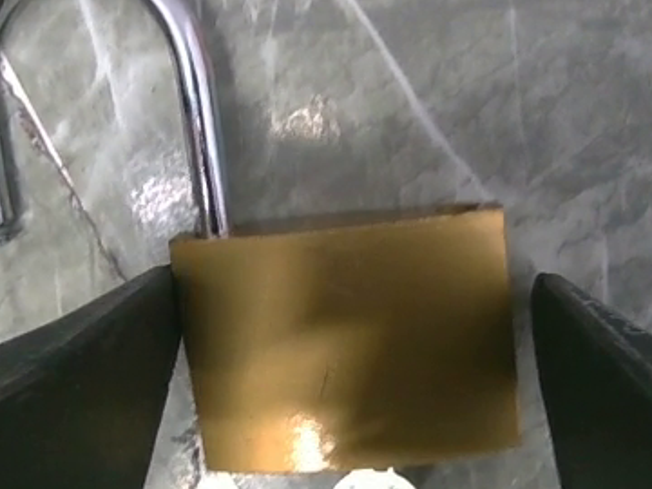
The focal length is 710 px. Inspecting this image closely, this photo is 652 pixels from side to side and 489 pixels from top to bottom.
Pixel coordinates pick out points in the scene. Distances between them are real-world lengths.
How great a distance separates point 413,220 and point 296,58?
42 mm

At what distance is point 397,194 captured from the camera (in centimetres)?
14.9

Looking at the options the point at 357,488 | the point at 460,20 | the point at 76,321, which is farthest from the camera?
the point at 357,488

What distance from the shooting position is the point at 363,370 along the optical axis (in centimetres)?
14.0

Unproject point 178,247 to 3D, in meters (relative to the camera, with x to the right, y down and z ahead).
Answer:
(-0.029, 0.000, 0.144)

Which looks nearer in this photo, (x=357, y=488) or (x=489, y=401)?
(x=489, y=401)

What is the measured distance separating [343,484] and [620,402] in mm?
86

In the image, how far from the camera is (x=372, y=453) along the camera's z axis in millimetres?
143

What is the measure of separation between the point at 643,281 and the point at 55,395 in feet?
0.381

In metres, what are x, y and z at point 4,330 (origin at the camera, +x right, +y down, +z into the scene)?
(-0.072, 0.019, 0.166)

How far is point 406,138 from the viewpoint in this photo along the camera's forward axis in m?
0.146

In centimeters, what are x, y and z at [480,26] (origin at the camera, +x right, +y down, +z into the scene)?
(3.1, -4.4, 14.0)

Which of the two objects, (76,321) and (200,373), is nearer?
(76,321)

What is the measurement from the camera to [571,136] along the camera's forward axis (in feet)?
0.468

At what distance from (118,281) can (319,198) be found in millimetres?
48

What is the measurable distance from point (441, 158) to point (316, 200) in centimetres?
2.8

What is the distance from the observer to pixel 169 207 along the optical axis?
155 mm

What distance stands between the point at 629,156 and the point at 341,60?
0.207ft

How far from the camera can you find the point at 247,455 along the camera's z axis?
0.148 metres

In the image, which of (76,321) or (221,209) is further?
(221,209)

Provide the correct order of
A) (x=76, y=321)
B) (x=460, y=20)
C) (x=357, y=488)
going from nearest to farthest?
(x=76, y=321), (x=460, y=20), (x=357, y=488)

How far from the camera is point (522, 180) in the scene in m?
0.146

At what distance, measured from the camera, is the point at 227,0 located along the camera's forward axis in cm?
14.4
